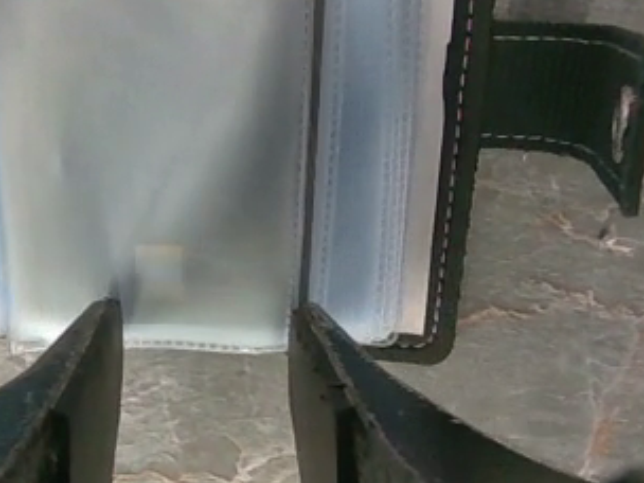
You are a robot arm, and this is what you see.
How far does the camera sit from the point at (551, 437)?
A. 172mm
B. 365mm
A
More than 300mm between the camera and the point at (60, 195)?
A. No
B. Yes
A
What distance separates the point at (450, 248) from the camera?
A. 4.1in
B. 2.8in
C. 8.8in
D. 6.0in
D
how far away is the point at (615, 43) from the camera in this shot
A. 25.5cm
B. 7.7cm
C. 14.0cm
C
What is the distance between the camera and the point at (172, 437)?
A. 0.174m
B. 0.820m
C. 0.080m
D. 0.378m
A
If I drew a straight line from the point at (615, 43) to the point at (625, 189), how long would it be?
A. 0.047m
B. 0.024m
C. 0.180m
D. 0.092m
B
